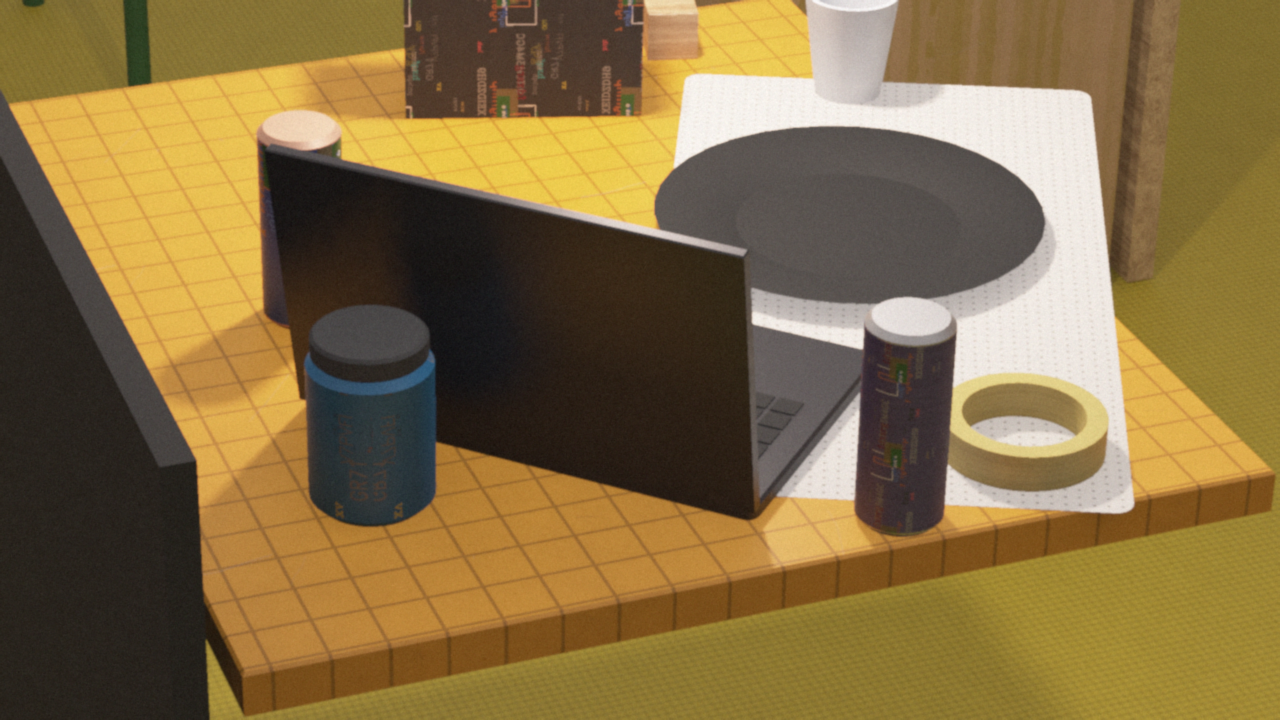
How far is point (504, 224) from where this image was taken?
2017mm

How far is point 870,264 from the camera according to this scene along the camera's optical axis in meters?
2.354

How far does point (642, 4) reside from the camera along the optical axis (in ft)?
8.237

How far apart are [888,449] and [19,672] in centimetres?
70.9

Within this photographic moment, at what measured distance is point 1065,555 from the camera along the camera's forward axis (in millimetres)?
3409

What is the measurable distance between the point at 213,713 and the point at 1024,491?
1.229m

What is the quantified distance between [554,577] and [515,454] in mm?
126

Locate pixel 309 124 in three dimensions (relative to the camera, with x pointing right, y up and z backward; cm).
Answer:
(-20.7, 14.7, -222.5)

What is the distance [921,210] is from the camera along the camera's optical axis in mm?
2423

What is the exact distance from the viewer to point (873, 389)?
2026mm

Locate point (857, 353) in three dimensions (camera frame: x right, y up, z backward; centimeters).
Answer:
(13.7, 0.4, -223.2)

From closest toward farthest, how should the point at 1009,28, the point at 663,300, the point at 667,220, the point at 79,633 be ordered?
the point at 663,300 → the point at 79,633 → the point at 667,220 → the point at 1009,28

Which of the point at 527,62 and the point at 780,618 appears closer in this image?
the point at 527,62

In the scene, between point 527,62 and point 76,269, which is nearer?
point 76,269

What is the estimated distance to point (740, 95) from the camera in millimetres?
2587

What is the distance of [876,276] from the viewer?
92.08 inches

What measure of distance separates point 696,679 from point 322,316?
1.161 m
